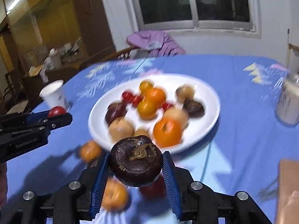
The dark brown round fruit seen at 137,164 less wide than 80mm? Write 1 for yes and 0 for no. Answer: 1
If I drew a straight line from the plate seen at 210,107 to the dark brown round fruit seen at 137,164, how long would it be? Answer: 222mm
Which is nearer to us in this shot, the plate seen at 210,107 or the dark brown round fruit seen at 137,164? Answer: The dark brown round fruit
